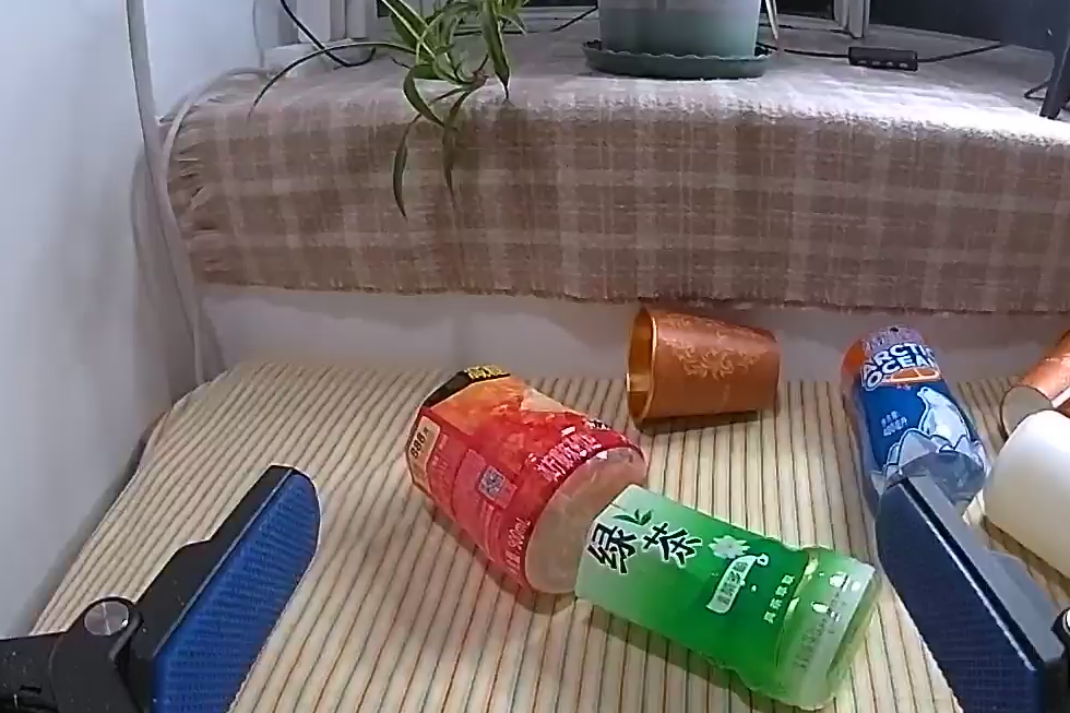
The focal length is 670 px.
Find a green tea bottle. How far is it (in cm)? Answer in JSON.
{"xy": [727, 596], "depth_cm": 22.9}
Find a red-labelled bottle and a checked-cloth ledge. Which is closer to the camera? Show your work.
Red-labelled bottle: at (520, 482), depth ~ 26.7 cm
Checked-cloth ledge: at (700, 187), depth ~ 39.8 cm
Comparison: 26.7 < 39.8
Closer to the camera: red-labelled bottle
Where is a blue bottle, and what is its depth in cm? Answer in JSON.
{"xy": [913, 427], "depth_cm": 30.9}
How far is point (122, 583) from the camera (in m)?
0.27
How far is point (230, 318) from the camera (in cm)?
46.9
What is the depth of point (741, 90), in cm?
41.1
